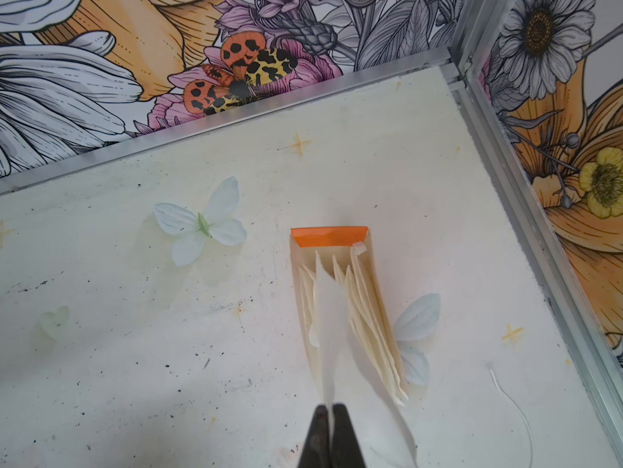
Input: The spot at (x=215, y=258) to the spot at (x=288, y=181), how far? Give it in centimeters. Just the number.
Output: 11.8
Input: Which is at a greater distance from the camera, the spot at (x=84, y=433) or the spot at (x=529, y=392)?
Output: spot at (x=84, y=433)
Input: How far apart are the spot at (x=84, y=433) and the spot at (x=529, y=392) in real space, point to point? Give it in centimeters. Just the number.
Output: 44.3
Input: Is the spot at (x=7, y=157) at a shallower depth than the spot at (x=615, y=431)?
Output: no
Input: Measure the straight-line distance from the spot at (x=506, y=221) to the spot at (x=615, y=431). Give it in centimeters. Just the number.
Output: 21.1
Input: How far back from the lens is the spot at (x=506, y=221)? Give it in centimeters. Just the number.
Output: 30.9
